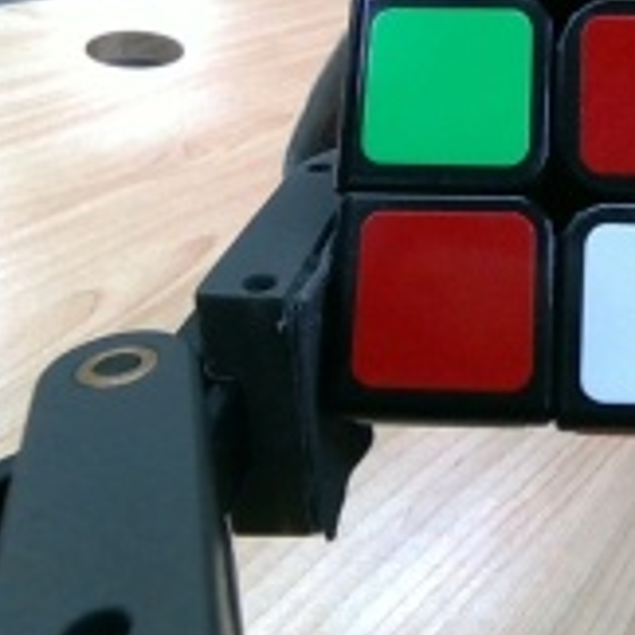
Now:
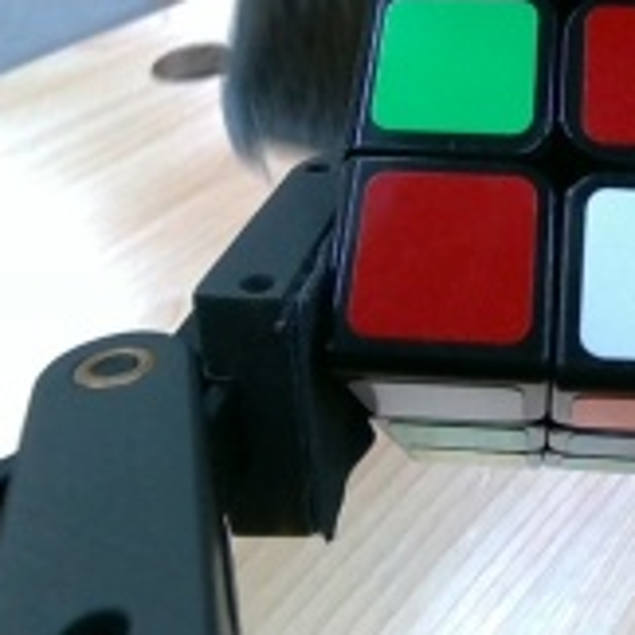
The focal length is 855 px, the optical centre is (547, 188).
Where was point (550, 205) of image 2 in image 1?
moved
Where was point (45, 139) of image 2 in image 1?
out of view
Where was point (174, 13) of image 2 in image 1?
out of view
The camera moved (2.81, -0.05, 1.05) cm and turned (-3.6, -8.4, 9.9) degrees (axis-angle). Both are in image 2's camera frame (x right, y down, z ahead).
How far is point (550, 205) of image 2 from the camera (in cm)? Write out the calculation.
Same point in image 1: it moved, so can't triangulate
Estimated depth ≈ 7.7 cm
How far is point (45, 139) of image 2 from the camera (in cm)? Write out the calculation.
Same point in image 1: out of view, so can't triangulate
Estimated depth ≈ 41.1 cm
